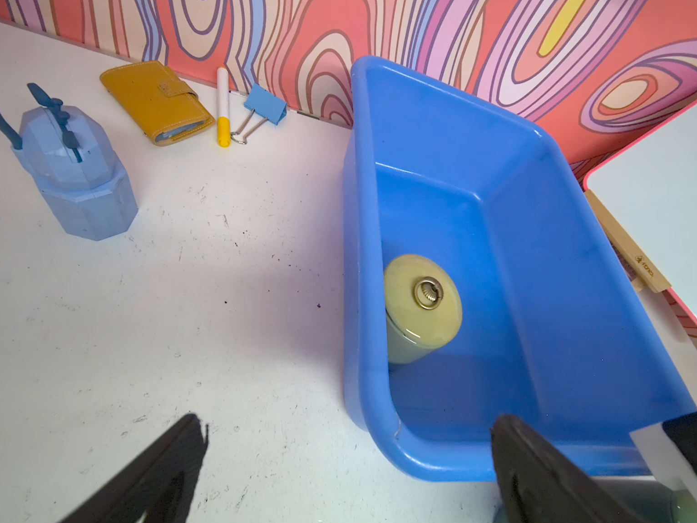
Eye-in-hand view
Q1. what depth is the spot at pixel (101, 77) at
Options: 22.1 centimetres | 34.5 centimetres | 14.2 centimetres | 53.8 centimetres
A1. 34.5 centimetres

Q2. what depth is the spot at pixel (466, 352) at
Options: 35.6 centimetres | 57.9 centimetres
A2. 35.6 centimetres

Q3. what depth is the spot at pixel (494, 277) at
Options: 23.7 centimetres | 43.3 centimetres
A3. 43.3 centimetres

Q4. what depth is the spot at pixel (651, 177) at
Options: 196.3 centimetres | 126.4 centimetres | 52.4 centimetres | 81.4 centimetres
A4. 52.4 centimetres

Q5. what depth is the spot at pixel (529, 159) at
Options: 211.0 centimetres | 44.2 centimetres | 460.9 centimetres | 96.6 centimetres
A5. 44.2 centimetres

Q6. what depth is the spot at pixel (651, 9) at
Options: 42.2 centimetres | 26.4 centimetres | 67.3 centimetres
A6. 42.2 centimetres

